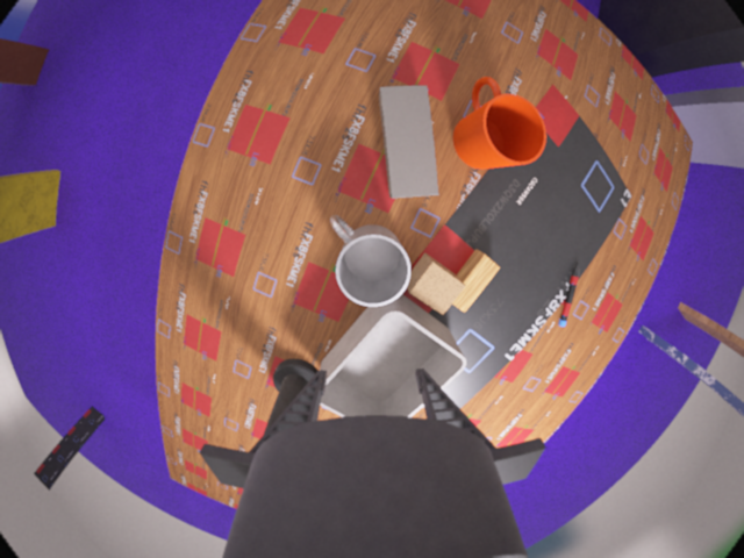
I need to line up with the mug located at column 505, row 130. How far sideways? No need to be exact.
8 inches right
Sideways and up-down adjustment to point the claw at the box located at column 408, row 141? No need to be exact.
2 inches right; 6 inches up
Give me the fingertip distance to the block located at column 474, row 278. No need to be exact.
11 inches
